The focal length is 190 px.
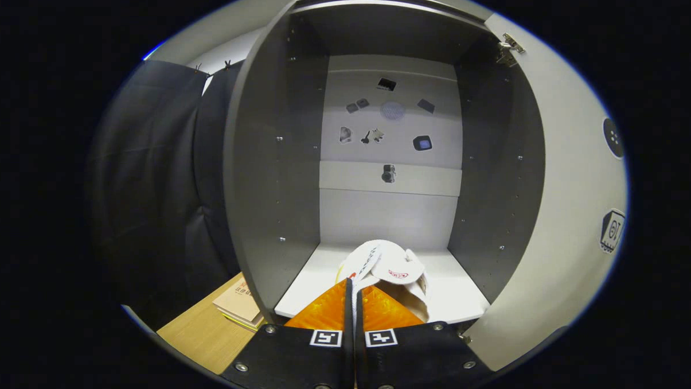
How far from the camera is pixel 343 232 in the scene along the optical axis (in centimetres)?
45.8

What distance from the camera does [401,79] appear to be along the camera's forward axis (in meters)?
0.38

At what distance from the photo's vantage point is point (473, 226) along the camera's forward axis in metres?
0.31

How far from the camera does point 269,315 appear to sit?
0.20 m

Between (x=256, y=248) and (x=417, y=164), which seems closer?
(x=256, y=248)

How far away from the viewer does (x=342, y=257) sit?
1.277ft

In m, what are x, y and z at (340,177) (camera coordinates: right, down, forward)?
(-0.012, -0.045, 0.436)

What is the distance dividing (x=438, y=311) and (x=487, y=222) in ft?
0.64

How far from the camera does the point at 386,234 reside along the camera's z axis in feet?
1.46

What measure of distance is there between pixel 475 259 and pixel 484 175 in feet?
0.61

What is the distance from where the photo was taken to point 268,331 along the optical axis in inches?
2.34

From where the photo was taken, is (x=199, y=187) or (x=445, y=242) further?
(x=199, y=187)

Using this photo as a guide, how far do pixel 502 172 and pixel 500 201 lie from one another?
0.178ft

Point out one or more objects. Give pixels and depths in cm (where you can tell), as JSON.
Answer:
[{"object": "cabinet floor", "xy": [315, 276], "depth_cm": 31.0}, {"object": "white shoes", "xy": [392, 267]}, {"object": "door", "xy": [562, 218]}, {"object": "worktop", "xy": [203, 333]}, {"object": "shoe cabinet", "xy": [270, 160], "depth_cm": 22.3}]

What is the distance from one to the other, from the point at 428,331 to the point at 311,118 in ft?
1.29

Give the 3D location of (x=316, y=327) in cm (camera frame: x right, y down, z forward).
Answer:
(-1.6, 7.7, 7.2)

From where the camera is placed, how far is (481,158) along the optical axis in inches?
11.59

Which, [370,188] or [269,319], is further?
[370,188]
